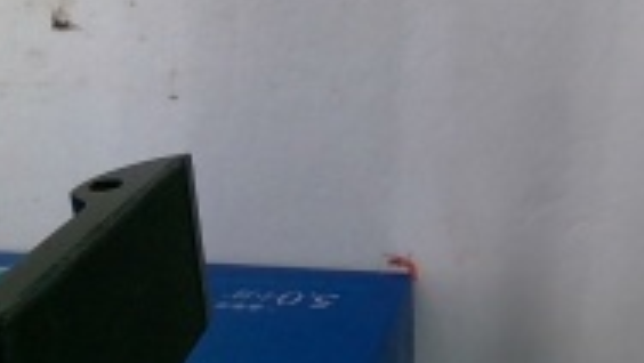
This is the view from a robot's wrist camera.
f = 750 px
which one is more distant point (x=570, y=49) or point (x=203, y=162)
Tell me briefly.
=> Point (x=203, y=162) is further.
Find the depth of point (x=457, y=22). (Unit: m) Tell me briefly.
=> Around 0.227 meters.
What distance is point (x=395, y=46) from the camera at (m)? Tell me briefly.
=> Approximately 0.234 meters.
